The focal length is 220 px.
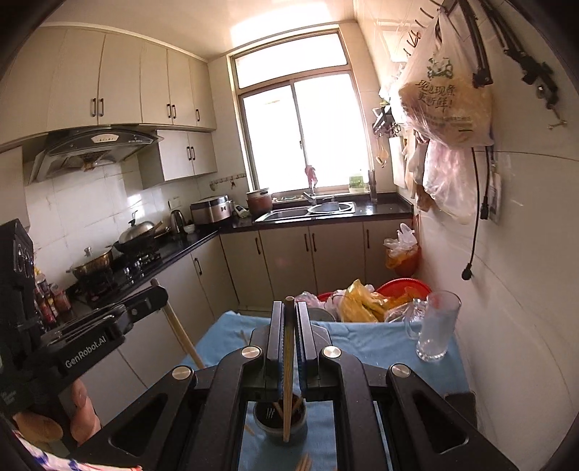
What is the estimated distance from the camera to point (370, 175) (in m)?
1.64

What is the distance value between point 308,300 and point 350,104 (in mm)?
1702

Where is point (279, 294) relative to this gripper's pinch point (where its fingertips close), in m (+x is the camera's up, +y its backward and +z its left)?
(-0.321, -1.656, 0.047)

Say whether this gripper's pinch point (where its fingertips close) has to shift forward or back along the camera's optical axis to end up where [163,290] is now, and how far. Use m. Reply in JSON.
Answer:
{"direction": "forward", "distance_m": 0.039}

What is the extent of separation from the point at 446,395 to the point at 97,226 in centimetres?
190.0

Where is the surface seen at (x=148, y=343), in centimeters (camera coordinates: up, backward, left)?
(-51.9, -98.9, 76.2)

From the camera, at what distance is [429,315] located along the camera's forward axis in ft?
1.24

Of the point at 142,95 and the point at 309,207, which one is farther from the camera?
the point at 309,207

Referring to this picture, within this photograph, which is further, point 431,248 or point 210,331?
point 431,248

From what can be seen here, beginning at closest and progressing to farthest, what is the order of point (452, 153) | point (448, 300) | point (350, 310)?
point (448, 300)
point (452, 153)
point (350, 310)

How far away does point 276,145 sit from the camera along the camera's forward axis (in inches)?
77.14

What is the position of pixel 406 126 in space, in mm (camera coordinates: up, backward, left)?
(333, -466, -325)

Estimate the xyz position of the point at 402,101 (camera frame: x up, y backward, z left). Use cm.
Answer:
(34.3, -37.3, -27.0)

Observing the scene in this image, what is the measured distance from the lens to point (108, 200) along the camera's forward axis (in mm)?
1222

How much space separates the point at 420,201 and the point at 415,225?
36.6cm

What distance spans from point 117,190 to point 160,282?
86.5 cm

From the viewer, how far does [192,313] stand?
1.37 meters

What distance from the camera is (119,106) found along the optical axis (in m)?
0.86

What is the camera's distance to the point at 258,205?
190.1 centimetres

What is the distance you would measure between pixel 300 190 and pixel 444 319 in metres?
1.86

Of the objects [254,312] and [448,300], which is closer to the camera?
[448,300]

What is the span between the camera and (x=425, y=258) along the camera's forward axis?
101.2cm

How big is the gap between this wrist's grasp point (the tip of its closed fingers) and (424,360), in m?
0.47

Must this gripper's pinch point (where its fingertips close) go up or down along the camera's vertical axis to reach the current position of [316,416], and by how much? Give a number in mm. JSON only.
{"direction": "down", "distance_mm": 282}

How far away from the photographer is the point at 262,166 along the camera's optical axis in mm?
2086

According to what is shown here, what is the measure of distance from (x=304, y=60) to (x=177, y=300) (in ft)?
7.56

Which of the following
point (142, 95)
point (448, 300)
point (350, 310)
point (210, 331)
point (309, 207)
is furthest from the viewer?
point (309, 207)
